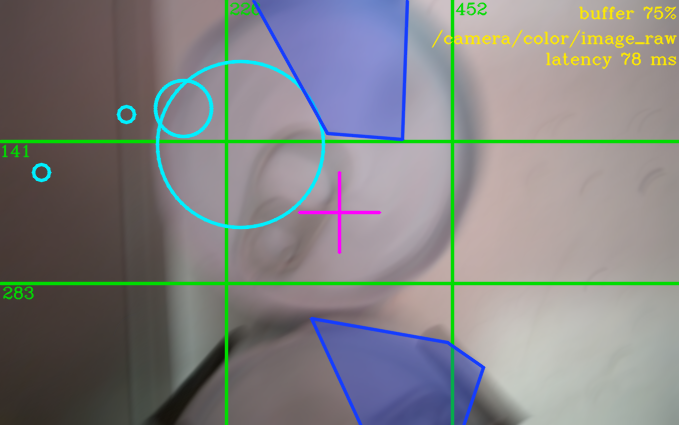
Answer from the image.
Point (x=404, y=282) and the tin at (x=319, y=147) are 1.4 inches apart.
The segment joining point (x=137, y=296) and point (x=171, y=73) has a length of 4.1 inches.
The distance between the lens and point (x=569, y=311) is 4.3 inches.
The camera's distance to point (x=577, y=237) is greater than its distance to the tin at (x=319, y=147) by 2.1 inches.
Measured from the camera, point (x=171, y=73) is 4.9 inches away.
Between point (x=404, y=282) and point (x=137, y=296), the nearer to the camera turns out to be point (x=404, y=282).
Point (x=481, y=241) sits 4.4 inches from the camera.
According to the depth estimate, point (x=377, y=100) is 2.3 inches from the camera.
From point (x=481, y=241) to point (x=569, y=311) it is 1.9 inches.
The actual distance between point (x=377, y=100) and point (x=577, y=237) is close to 4.9 inches.
